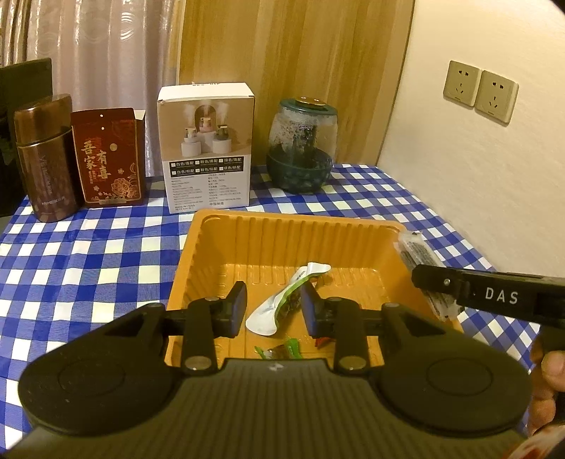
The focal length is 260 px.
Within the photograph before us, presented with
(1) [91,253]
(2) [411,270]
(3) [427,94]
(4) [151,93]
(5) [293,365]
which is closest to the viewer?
(5) [293,365]

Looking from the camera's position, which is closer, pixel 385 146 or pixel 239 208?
pixel 239 208

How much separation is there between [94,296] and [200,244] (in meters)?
0.149

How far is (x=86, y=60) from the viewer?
82.4cm

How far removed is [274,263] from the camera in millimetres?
334

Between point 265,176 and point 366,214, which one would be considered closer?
point 366,214

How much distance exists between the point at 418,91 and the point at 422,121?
2.98 inches

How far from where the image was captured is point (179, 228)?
1.223ft

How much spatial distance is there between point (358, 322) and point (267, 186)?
43.1cm

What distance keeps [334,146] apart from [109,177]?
15.42 inches

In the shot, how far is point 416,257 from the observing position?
196 millimetres

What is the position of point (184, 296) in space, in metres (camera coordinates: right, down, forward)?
(-0.077, 0.062, 0.209)

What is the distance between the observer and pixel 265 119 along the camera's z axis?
49.7cm

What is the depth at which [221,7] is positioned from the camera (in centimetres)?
33.6

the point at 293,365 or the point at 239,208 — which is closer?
the point at 293,365

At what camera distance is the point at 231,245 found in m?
0.320

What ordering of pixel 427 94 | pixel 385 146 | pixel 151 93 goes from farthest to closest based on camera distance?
pixel 151 93, pixel 385 146, pixel 427 94

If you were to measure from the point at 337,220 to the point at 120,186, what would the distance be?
0.334 meters

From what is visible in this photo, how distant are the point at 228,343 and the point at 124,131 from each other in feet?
1.039

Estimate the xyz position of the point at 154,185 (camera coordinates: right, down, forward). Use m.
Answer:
(-0.228, -0.072, 0.459)

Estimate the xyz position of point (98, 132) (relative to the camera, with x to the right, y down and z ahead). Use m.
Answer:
(-0.260, -0.133, 0.306)

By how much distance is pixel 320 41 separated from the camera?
0.430m

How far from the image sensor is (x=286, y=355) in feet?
0.738
